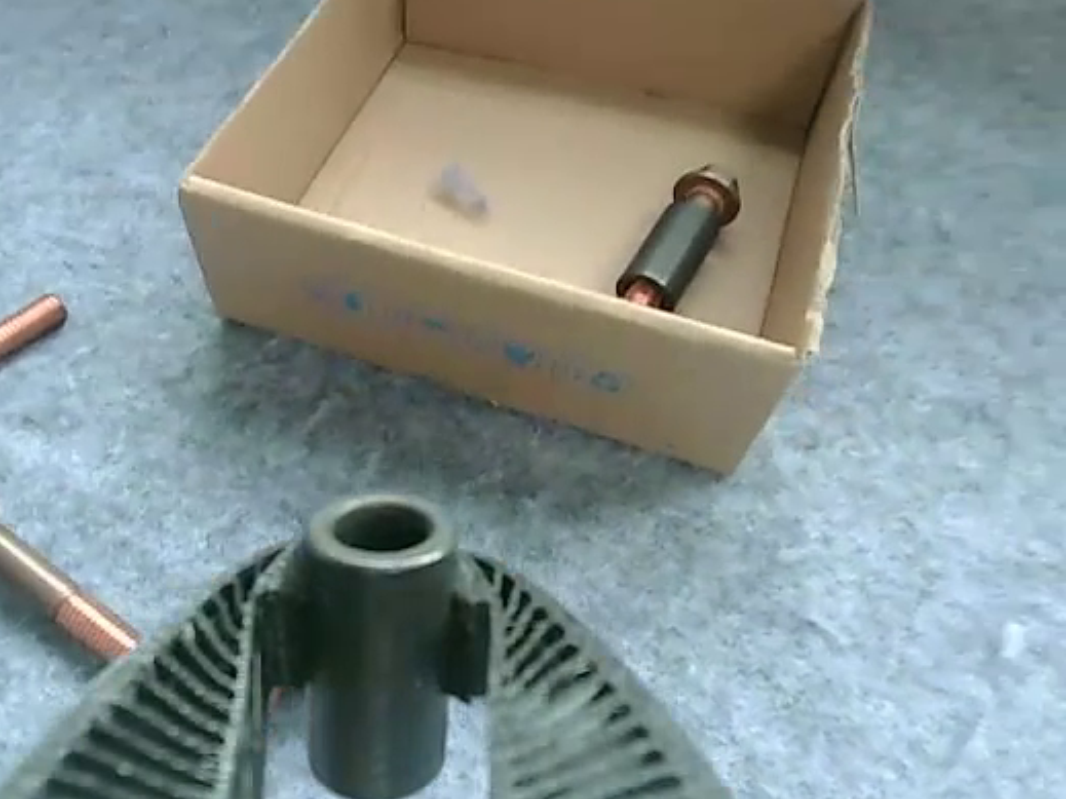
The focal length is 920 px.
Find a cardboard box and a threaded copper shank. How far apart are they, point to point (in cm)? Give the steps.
Cardboard box: at (569, 64), depth ≈ 32.9 cm
Threaded copper shank: at (35, 319), depth ≈ 26.6 cm
Difference across the image ≈ 18.8 cm
Depth difference = 32.9 − 26.6 = 6.3 cm
Straight-line distance = √(difference across the image² + depth difference²) = √(18.8² + 6.3²) = 19.8 cm
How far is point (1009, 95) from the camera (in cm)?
32.7
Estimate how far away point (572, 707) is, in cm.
9.1
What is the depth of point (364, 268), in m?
0.225
